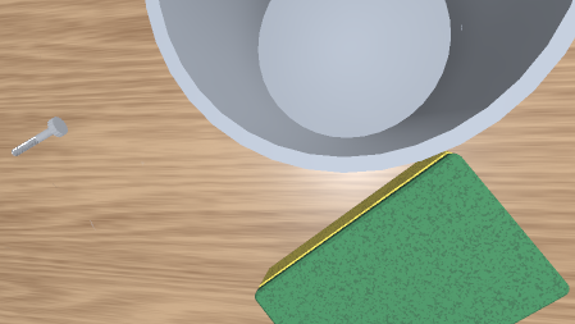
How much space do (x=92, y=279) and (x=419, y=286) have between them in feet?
0.516

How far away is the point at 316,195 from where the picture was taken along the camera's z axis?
185mm

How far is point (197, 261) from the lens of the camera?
0.196 metres

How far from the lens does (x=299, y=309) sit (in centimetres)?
15.9

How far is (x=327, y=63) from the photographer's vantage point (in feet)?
0.576

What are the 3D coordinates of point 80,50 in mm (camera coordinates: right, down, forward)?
(-100, -54, 195)

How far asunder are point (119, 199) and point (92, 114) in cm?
4.3

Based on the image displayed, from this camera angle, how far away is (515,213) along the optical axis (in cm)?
17.5

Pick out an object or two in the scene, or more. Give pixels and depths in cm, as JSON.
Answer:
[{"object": "mug", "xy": [374, 41], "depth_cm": 17.2}, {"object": "bolt", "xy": [44, 135], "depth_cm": 19.5}, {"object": "sponge", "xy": [406, 279], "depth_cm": 15.3}]

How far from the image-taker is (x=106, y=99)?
19.5 cm

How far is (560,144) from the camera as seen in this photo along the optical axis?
17.1 centimetres

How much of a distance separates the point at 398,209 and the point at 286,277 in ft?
0.158

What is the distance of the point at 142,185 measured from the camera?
197mm

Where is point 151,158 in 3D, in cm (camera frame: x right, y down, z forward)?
(-6.5, -0.2, 19.5)
